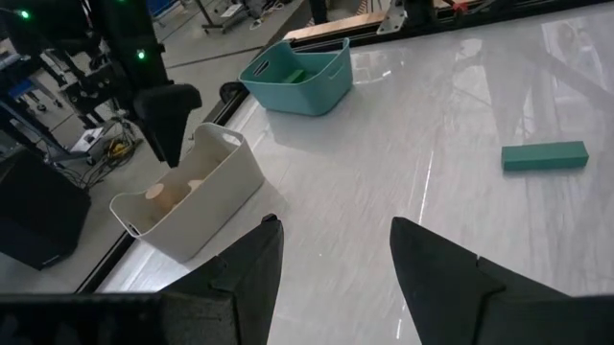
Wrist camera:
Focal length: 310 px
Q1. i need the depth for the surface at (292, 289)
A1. ~34.7 cm

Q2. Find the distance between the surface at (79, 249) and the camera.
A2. ~212.3 cm

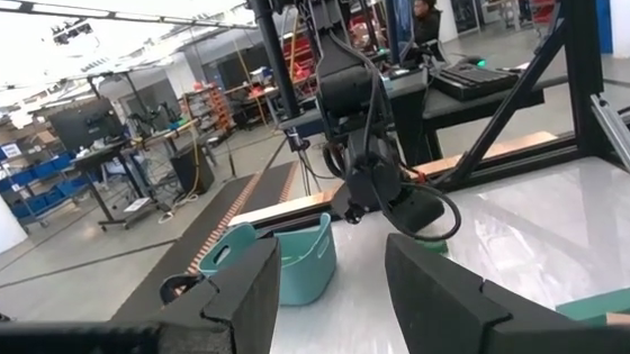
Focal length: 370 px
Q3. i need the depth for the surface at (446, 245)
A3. ~52.4 cm

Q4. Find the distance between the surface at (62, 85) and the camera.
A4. ~495.9 cm

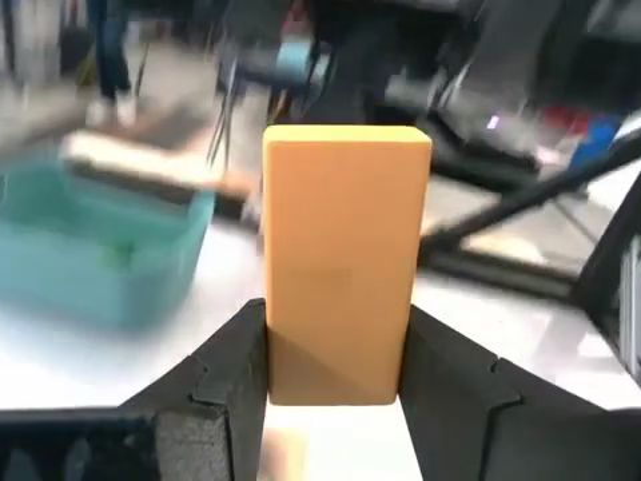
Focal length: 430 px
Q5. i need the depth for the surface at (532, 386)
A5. ~6.6 cm

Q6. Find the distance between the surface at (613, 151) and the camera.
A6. ~47.1 cm

